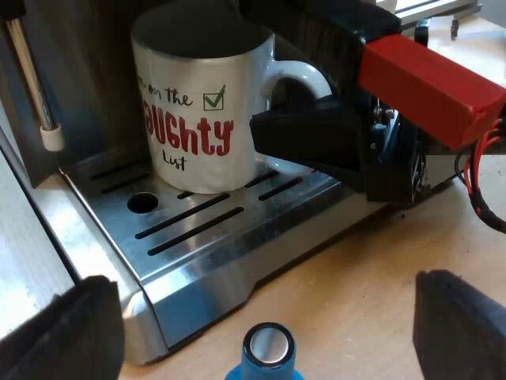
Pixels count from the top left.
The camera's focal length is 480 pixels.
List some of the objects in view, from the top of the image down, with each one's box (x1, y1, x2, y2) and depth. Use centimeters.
- silver espresso machine: [0, 0, 455, 364], 30.5 cm
- blue bottle: [225, 322, 304, 380], 21.5 cm

